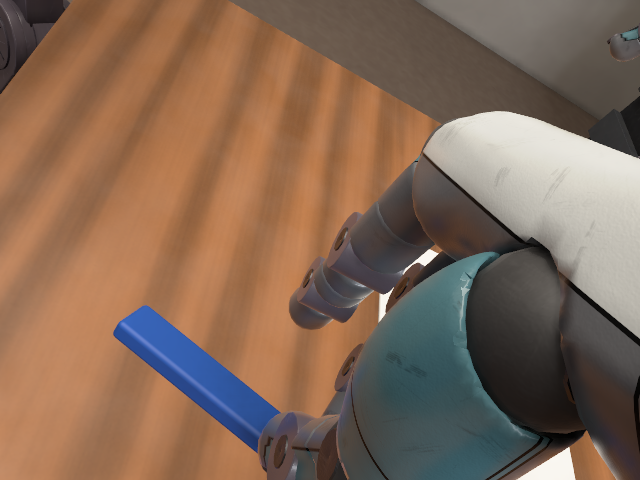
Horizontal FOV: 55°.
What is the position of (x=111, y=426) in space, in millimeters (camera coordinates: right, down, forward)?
(-105, 94, 308)

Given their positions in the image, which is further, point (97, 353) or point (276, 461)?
point (97, 353)

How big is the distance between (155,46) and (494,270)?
45.2 centimetres

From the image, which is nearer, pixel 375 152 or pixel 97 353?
pixel 97 353

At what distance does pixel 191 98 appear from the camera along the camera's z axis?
47.9 cm

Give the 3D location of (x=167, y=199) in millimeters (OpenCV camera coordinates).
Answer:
(-102, -27, 409)

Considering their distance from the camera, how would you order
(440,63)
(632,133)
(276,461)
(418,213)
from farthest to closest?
(440,63), (632,133), (276,461), (418,213)

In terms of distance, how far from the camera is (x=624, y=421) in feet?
0.249

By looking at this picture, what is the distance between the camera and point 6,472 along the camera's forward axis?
0.273 meters

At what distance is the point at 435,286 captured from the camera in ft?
0.347

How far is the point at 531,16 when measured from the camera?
2.805 metres

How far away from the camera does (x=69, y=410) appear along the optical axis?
30.1cm

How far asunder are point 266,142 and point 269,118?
0.031m

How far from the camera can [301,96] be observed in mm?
559

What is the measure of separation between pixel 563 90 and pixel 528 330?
330.0 cm

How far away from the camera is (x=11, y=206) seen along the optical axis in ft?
1.138

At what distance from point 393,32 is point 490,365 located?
256.5 centimetres

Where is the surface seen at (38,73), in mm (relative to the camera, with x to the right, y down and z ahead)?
(-190, -112, 412)

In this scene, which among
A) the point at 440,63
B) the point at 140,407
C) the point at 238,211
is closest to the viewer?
the point at 140,407

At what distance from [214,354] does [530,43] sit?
2.930 m

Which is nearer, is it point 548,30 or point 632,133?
point 632,133

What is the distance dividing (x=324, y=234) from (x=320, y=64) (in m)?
0.219

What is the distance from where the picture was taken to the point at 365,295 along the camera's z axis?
0.707 feet
